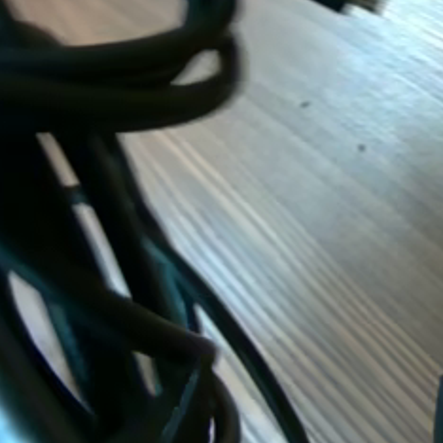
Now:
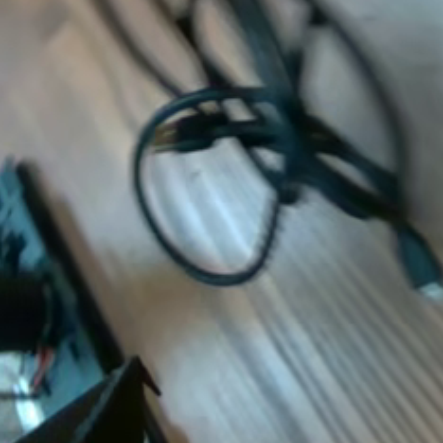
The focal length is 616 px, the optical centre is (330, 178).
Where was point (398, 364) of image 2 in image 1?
[360, 437]
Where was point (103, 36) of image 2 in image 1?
hidden
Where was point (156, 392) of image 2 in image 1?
out of view
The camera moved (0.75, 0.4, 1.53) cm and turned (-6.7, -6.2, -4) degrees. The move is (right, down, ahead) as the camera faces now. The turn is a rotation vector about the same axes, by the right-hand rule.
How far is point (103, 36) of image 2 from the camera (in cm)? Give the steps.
In image 1: hidden, so can't triangulate
Estimated depth ≈ 50.5 cm
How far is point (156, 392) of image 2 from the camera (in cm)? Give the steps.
In image 1: out of view, so can't triangulate
Estimated depth ≈ 41.3 cm
